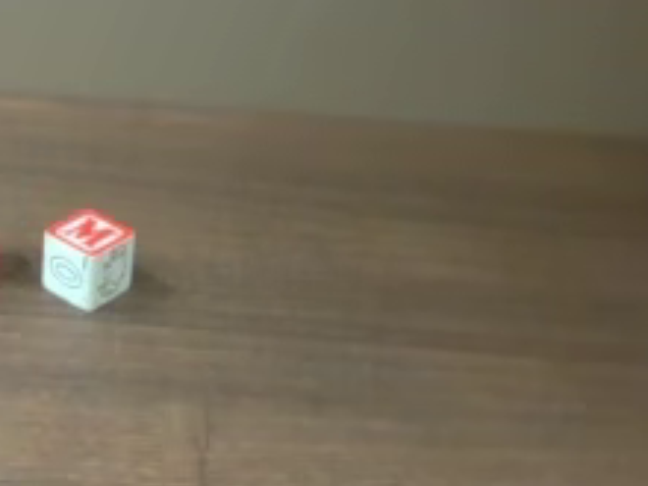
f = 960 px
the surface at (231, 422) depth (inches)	15.0
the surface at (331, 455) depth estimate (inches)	14.9
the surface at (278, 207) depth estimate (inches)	21.0
